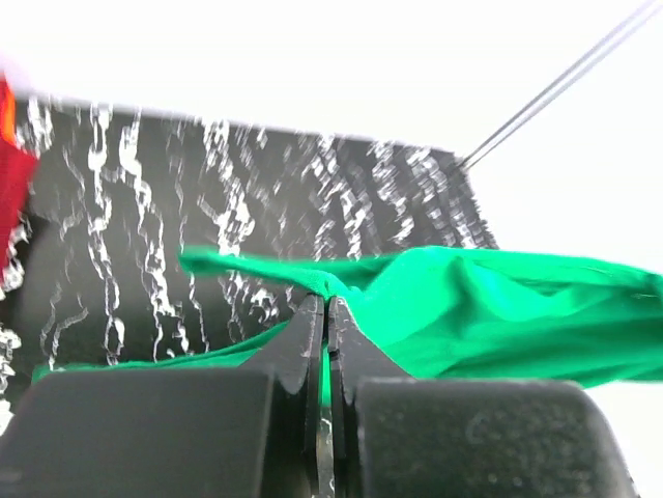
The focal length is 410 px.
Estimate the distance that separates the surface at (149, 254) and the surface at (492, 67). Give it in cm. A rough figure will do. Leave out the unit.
67
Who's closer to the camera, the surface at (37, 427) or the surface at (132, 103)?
surface at (37, 427)
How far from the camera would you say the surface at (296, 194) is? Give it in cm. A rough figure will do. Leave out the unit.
69
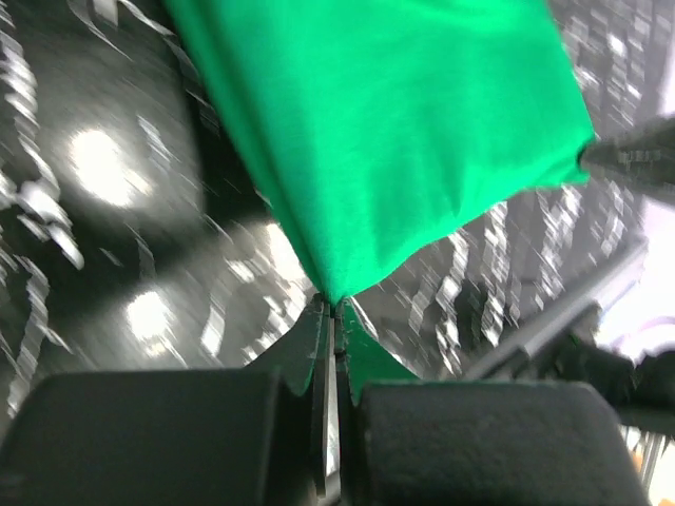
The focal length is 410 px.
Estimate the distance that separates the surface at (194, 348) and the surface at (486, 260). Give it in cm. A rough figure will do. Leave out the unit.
24
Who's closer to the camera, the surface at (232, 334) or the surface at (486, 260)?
surface at (232, 334)
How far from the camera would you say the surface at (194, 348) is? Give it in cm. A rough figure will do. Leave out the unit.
18
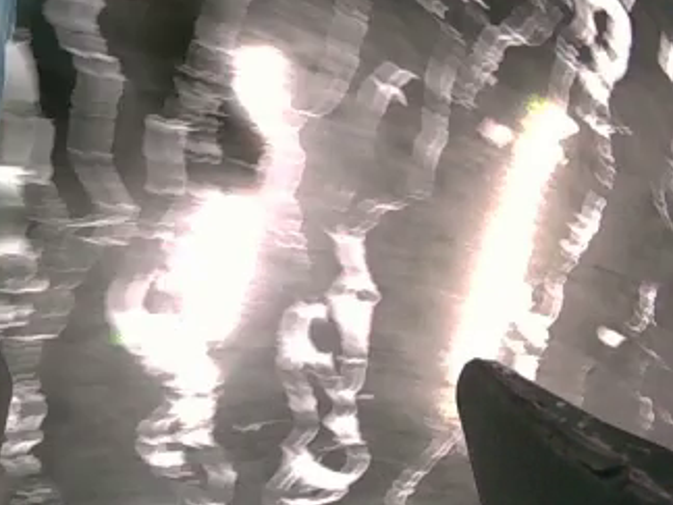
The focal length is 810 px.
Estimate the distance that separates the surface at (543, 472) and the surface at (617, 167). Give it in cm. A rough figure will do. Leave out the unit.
18
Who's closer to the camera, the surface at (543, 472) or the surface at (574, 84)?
surface at (543, 472)
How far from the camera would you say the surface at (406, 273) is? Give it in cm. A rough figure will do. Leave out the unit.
27
